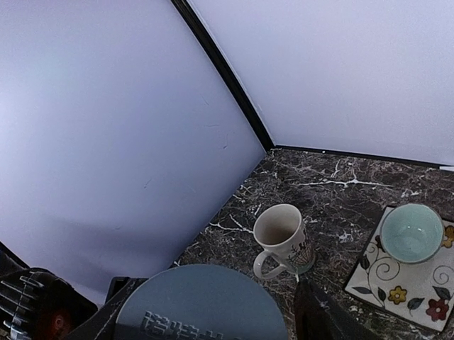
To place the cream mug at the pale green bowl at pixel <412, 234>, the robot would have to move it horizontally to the right in the image.
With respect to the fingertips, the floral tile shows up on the right side of the frame.
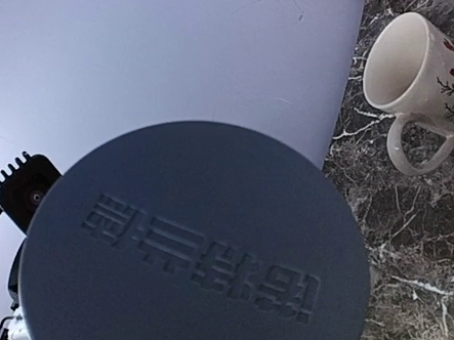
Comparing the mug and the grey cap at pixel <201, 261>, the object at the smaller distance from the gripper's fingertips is the grey cap.
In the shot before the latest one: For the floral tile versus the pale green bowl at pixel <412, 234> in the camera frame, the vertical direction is down.
